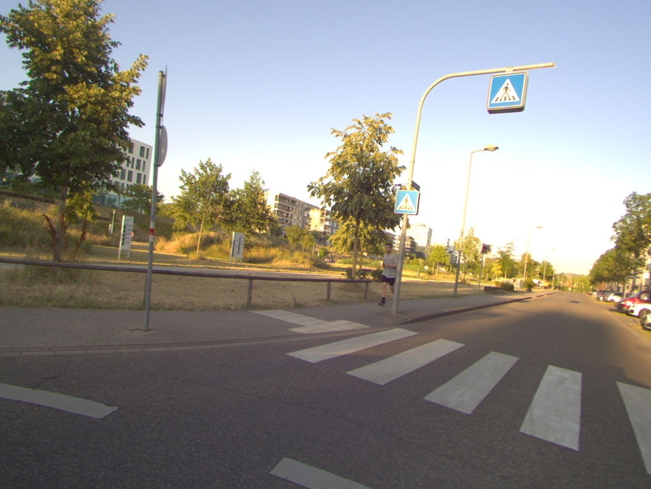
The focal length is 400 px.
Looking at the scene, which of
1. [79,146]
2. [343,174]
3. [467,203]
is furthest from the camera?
[467,203]

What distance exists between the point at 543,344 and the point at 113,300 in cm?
1013

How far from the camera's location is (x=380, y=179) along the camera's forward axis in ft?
48.9

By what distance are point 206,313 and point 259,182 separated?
97.0 feet

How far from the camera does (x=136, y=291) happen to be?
10.4 metres

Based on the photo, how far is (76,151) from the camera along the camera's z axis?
854cm

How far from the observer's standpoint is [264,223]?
3725cm

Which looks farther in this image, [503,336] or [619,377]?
[503,336]

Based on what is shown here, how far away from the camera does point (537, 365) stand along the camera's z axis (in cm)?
731

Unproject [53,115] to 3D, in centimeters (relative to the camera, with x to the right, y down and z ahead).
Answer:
(-618, -280, 920)

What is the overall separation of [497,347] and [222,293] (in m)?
7.47

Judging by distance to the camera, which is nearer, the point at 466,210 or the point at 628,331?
the point at 628,331

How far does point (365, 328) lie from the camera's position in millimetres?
8686

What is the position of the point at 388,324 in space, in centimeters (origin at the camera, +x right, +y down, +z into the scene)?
(149, 182, 939)

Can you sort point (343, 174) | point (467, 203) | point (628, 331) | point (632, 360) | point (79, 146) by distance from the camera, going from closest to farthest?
point (79, 146) → point (632, 360) → point (343, 174) → point (628, 331) → point (467, 203)

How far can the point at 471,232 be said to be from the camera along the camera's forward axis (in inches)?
1726

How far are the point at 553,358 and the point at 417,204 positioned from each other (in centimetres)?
460

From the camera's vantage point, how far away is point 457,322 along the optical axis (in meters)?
11.6

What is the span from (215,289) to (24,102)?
6.60 meters

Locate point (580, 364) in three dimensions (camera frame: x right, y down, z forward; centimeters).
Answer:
(509, 230, 795)

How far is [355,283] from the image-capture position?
12.2m

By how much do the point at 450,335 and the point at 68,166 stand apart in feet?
30.1

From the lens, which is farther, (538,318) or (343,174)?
(538,318)
